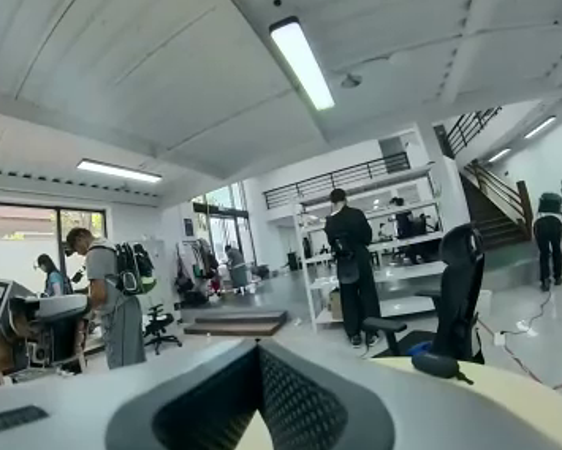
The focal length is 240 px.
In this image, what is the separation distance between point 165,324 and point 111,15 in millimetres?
3789

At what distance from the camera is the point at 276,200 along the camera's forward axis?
708.3cm

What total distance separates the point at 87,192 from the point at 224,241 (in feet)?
11.329

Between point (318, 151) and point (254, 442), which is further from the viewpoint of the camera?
point (318, 151)

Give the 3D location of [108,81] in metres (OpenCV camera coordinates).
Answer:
(-1.491, -1.270, 1.599)

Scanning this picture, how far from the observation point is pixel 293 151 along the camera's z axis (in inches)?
154.92

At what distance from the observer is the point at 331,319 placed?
3.142 m

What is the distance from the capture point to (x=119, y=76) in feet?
5.251

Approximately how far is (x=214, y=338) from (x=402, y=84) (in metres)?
4.527

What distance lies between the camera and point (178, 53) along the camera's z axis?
5.187 feet

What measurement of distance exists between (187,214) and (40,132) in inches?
159.40

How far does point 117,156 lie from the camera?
2.855 meters

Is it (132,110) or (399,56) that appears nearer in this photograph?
(399,56)

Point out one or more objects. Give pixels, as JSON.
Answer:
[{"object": "table", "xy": [540, 419]}]

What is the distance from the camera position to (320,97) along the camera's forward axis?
210.7 centimetres

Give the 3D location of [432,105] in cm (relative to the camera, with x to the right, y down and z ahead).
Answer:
(231.9, -177.0, 311.8)

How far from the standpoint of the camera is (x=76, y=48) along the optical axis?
1158 millimetres

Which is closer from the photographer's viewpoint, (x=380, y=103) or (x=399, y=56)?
(x=399, y=56)
